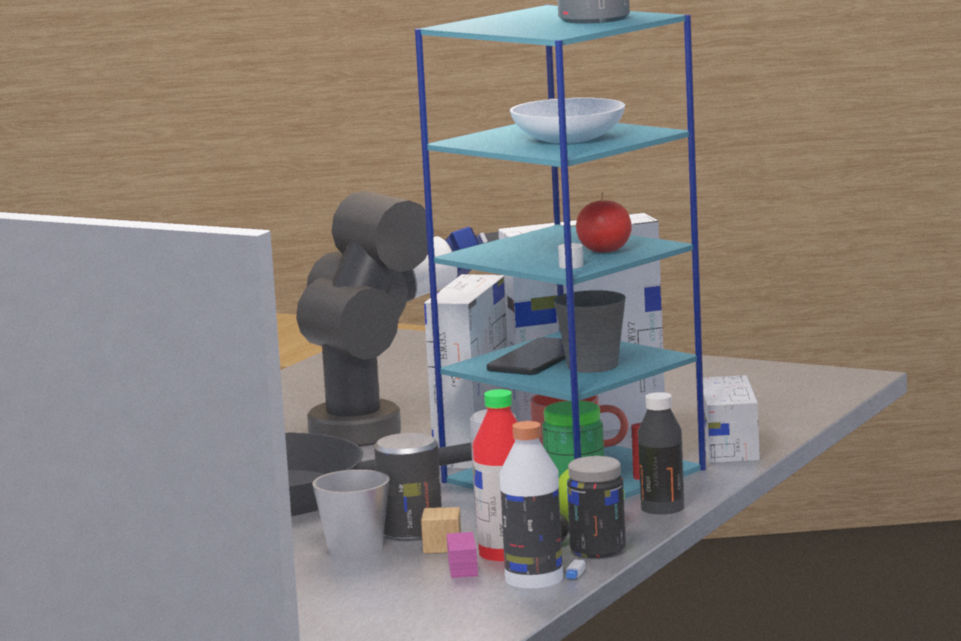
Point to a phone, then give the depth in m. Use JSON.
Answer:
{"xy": [530, 357], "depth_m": 3.283}

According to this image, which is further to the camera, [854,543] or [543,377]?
[854,543]

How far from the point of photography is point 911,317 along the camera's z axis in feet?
18.901

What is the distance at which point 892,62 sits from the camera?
562.8cm

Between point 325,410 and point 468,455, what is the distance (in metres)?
0.369

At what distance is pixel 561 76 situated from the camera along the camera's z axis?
9.970 ft

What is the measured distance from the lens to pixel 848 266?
5.724 meters

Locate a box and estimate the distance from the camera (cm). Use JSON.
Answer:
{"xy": [730, 419], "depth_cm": 332.9}

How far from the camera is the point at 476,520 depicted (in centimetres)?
314.1

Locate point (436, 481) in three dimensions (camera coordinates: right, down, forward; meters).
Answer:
(-0.051, 0.186, 3.109)

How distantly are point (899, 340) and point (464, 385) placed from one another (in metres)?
2.593

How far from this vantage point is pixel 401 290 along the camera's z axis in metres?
3.539

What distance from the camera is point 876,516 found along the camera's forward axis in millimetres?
5861

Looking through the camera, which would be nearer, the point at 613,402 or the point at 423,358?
the point at 613,402

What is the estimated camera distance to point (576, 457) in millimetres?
3146

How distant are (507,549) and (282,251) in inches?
108.39

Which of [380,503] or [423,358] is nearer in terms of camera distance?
[380,503]

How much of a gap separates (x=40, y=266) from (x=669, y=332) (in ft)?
11.213

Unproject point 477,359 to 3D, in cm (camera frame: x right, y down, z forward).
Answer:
(-0.3, 4.8, 331.8)
